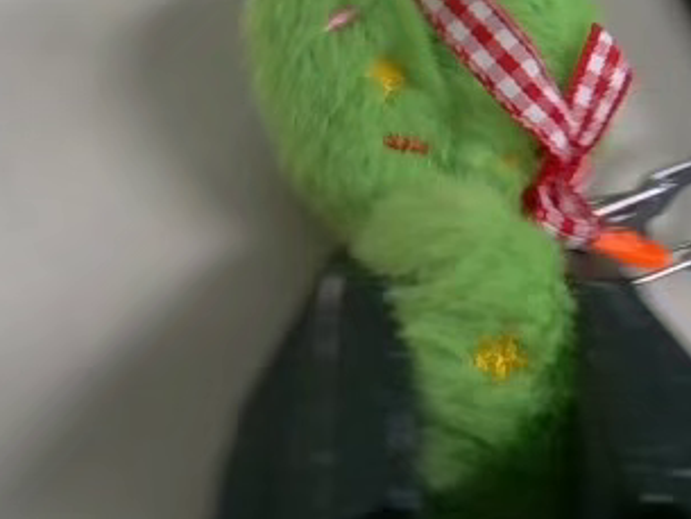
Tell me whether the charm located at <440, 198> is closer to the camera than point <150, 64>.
yes
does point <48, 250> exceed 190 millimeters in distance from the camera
no
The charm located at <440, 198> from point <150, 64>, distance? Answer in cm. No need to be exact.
approximately 5 centimeters
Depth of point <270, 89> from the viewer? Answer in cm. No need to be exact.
approximately 10 centimeters
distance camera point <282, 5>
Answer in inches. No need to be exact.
approximately 4 inches
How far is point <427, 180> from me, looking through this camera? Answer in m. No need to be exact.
approximately 0.09 meters
